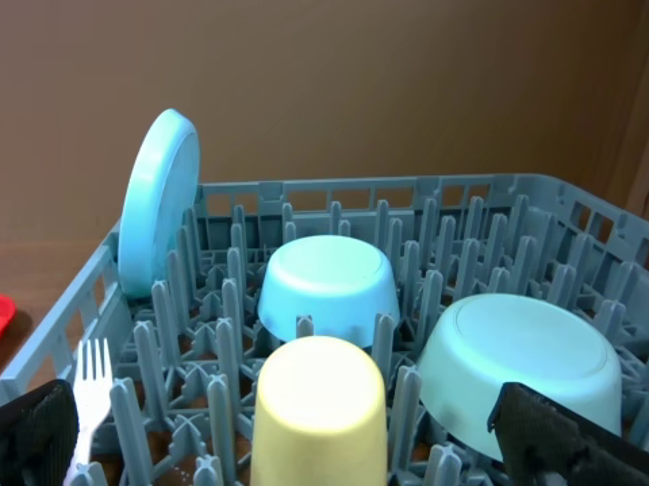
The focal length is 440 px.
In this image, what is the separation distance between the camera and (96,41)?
1.635ft

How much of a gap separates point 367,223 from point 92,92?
0.376 m

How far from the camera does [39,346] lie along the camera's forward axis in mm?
238

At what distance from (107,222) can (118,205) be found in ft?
0.099

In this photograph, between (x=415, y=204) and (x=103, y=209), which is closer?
(x=415, y=204)

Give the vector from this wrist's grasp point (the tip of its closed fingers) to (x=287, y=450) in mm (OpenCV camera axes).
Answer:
(-7, 50, 84)

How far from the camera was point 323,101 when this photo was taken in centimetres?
56.9

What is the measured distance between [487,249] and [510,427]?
0.423 meters

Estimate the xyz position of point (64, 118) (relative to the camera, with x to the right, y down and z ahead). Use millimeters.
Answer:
(-331, -160, 529)

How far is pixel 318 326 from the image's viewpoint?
31.4 cm

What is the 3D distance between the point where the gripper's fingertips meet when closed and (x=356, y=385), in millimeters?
104

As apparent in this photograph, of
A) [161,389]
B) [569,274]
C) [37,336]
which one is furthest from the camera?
[569,274]

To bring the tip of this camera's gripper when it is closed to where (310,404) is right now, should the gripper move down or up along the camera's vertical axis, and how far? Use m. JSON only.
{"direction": "down", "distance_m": 0.032}

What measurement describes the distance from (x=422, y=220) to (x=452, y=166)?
0.513 feet

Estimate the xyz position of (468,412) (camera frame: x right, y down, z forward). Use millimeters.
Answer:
(79, 94, 250)

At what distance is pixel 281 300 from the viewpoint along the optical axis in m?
0.327

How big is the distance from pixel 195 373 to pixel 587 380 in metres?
0.244

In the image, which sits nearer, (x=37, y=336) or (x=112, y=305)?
(x=37, y=336)

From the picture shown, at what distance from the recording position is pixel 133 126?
54.6cm

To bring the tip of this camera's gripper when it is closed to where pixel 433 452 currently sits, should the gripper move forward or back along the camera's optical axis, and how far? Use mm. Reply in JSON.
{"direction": "forward", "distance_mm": 105}

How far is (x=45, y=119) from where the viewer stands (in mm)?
526

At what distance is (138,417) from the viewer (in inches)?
9.28

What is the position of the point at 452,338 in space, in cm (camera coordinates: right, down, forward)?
(7.5, 5.7, 26.8)

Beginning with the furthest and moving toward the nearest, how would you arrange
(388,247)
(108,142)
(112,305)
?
(108,142), (388,247), (112,305)

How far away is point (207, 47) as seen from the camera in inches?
20.50

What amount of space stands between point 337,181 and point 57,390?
17.51 inches

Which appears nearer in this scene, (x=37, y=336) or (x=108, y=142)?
(x=37, y=336)
